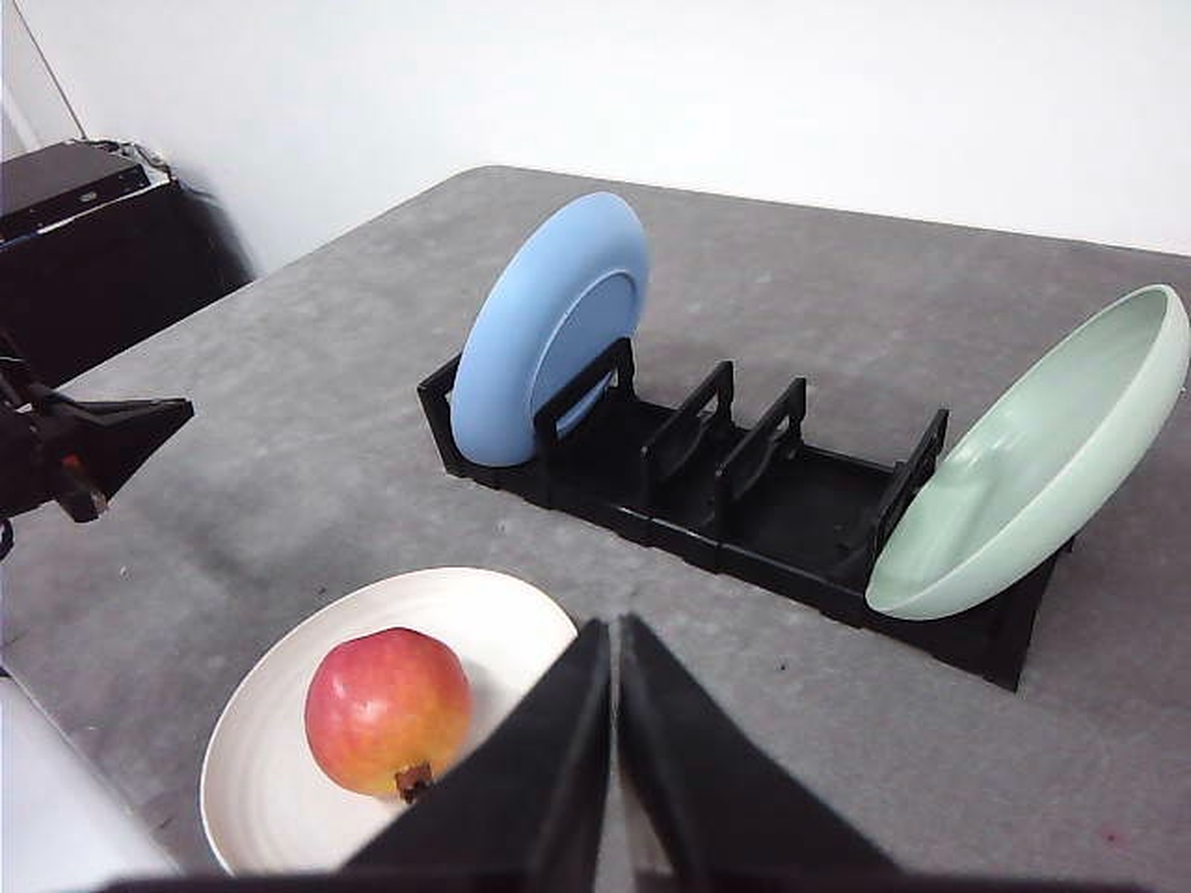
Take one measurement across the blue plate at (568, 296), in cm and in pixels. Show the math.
Real span ≈ 18.1 cm
Opposite edges: (454, 440), (635, 218)
Span in pixels = √((635 − 454)² + (440 − 218)²) = 286 px
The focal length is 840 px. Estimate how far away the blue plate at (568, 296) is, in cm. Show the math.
Depth = focal length × real span / span in pixels = 840 × 18.1 / 286 = 53.2 cm
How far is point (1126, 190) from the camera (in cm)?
69.5
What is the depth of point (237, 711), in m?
0.456
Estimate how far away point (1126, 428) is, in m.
0.317
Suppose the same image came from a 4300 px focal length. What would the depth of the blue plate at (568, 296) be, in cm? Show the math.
Depth = focal length × real span / span in pixels = 4300 × 18.1 / 286 = 272.1 cm
